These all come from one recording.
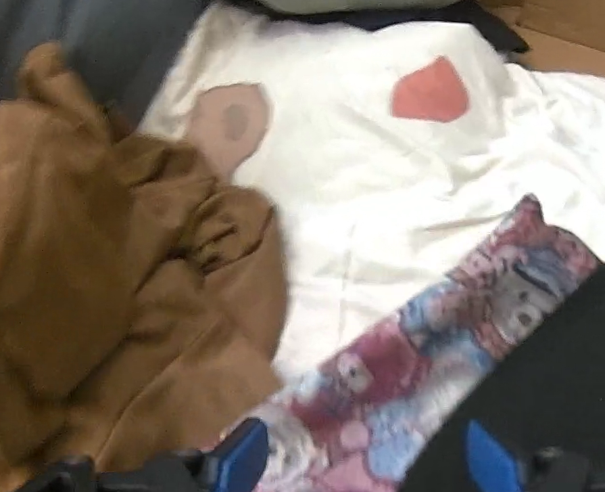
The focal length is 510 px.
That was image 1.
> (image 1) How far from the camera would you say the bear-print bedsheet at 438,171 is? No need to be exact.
It's roughly 0.36 metres from the lens.
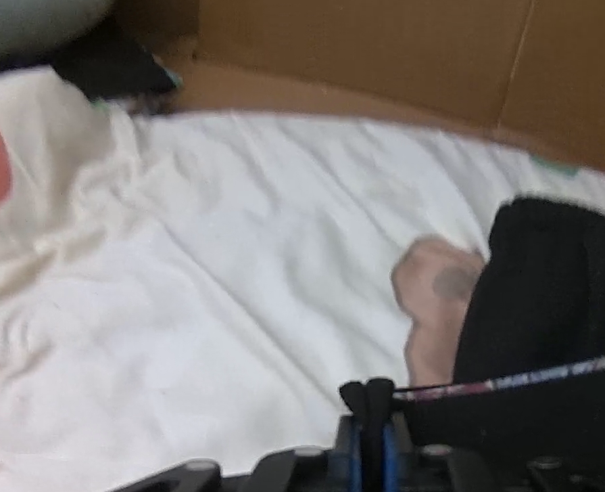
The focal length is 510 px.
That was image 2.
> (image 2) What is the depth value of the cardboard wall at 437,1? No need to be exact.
Approximately 0.35 metres.
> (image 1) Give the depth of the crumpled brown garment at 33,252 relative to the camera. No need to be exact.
About 0.20 metres.
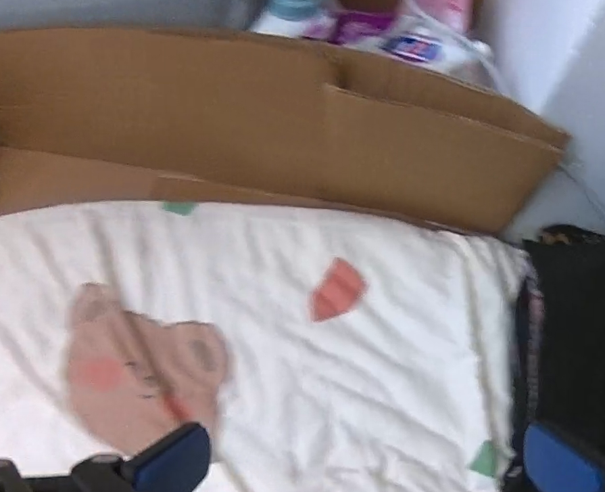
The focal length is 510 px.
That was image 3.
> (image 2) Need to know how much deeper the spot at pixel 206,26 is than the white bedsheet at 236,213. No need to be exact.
0.17 metres farther.
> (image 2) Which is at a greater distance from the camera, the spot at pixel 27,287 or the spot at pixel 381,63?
It's the spot at pixel 381,63.
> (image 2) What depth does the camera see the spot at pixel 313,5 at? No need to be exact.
Somewhere near 0.39 metres.
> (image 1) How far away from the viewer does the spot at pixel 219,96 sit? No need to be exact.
About 0.41 metres from the camera.
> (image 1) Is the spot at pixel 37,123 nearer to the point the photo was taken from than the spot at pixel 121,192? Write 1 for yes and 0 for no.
1
